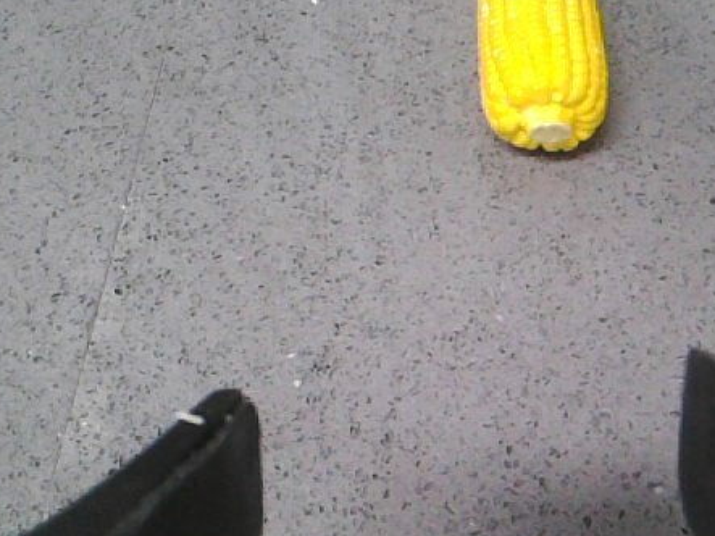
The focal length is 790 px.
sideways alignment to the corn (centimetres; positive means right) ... +2.7
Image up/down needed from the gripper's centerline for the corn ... up
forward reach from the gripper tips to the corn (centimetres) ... 21.5
